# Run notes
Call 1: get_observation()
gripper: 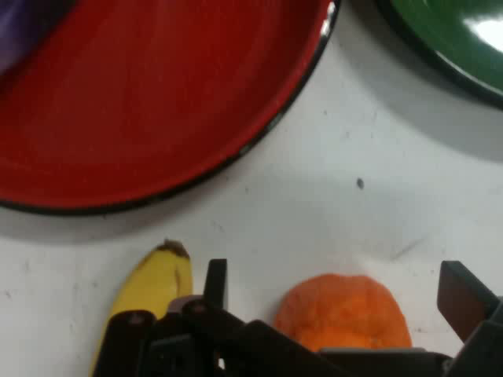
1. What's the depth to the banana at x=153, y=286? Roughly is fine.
0.20 meters.
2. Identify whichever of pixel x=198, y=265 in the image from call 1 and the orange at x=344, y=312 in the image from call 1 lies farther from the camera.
Pixel x=198, y=265 in the image from call 1.
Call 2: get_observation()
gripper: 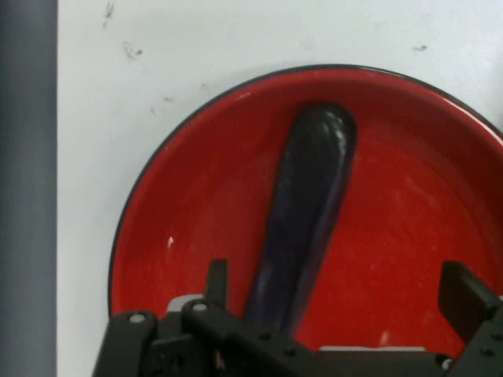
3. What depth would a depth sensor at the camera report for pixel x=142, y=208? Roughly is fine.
0.28 meters.
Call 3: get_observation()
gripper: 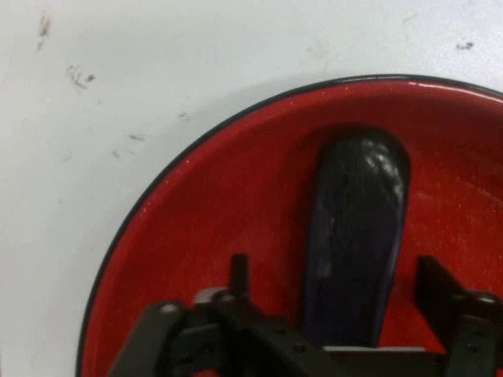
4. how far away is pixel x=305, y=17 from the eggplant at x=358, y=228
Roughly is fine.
0.11 meters.
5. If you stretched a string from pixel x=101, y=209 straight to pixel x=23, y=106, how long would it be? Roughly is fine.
0.07 meters.
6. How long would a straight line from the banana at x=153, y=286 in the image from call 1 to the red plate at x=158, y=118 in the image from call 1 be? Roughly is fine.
0.08 meters.
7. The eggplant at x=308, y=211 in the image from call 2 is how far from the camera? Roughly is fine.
0.26 meters.
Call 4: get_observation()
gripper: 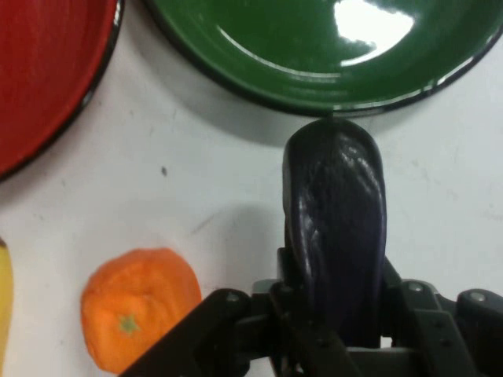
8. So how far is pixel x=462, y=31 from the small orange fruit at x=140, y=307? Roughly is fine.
0.22 meters.
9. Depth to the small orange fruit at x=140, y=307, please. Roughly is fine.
0.21 meters.
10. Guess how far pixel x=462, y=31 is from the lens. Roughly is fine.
0.27 meters.
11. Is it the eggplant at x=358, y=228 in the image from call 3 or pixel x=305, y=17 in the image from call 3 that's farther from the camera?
Pixel x=305, y=17 in the image from call 3.
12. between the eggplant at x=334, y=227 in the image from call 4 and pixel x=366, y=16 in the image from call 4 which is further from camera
Pixel x=366, y=16 in the image from call 4.
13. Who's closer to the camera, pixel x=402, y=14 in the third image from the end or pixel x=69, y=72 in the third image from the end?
Pixel x=402, y=14 in the third image from the end.
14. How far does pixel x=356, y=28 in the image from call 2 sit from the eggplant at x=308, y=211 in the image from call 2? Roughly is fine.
0.13 meters.
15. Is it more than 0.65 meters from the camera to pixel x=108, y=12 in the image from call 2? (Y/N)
N.
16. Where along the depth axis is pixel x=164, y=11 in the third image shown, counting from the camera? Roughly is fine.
0.25 meters.
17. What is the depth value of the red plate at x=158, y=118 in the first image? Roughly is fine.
0.23 meters.
